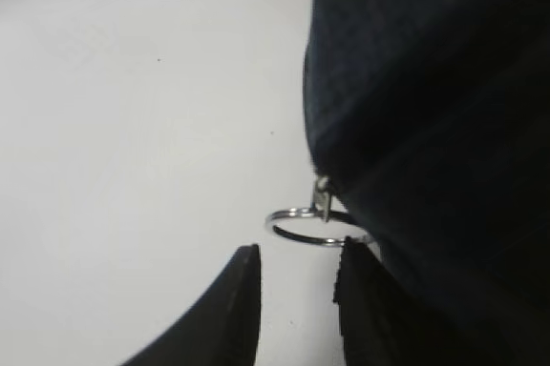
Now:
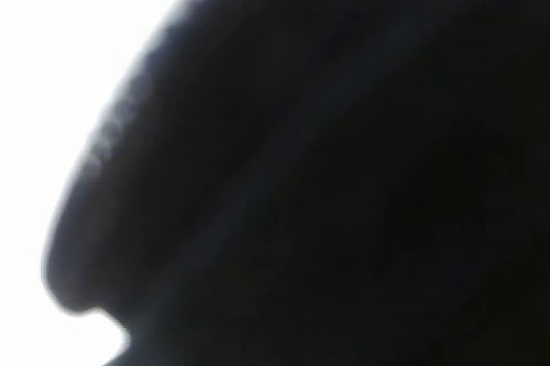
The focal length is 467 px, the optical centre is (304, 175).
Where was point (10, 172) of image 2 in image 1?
[138, 186]
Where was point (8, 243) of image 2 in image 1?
[125, 249]
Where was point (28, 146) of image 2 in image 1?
[157, 165]
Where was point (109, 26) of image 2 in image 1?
[245, 71]
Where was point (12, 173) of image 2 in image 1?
[140, 187]
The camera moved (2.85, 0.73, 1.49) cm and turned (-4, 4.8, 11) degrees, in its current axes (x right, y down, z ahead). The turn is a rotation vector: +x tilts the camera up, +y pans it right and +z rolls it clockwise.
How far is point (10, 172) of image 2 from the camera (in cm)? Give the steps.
Match in image 1: (138, 186)
Lens distortion: small
With the camera's turn undone = (138, 186) rotated by (4, -4.8, -11) degrees = (95, 190)
Shift in x = 95 - 10 = 85 px
Pixels from centre = 95 - 304 = -209 px
Depth = (focal length · move right - pixels from centre · move ahead) / shift = (467 · 2.85 - (-209) · 1.49) / 85 = (1330.95 - (-311.41)) / 85 = 1642.36 / 85 = 19.3 cm
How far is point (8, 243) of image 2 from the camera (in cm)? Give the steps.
Match in image 1: (125, 249)
Lens distortion: small
With the camera's turn undone = (125, 249) rotated by (4, -4.8, -11) degrees = (96, 255)
Shift in x = 96 - 8 = 88 px
Pixels from centre = 96 - 304 = -208 px
Depth = (focal length · move right - pixels from centre · move ahead) / shift = (467 · 2.85 - (-208) · 1.49) / 88 = (1330.95 - (-309.92)) / 88 = 1640.87 / 88 = 18.6 cm
